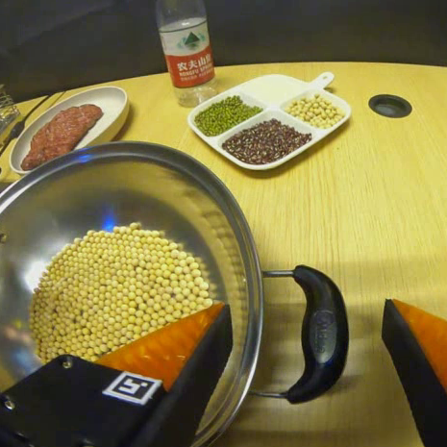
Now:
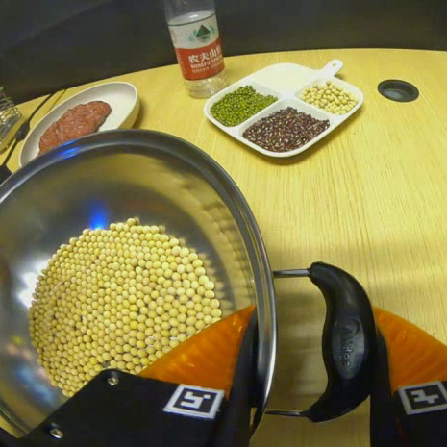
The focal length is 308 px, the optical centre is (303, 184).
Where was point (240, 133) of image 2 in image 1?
[220, 143]
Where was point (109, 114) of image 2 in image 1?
[99, 118]
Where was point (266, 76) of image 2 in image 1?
[255, 87]
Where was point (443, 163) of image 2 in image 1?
[429, 182]
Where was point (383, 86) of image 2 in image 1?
[374, 101]
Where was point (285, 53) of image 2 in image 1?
[278, 64]
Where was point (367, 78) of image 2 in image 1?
[359, 92]
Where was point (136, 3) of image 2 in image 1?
[135, 8]
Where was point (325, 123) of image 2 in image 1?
[307, 137]
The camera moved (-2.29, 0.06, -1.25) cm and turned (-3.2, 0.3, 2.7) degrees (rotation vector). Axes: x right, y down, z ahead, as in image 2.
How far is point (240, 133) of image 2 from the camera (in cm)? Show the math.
Match in image 1: (220, 143)
Lens distortion: too large to triangulate
Depth ~ 31.4 cm
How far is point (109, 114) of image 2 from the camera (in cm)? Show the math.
Match in image 1: (99, 118)
Lens distortion: too large to triangulate
Depth ~ 38.7 cm
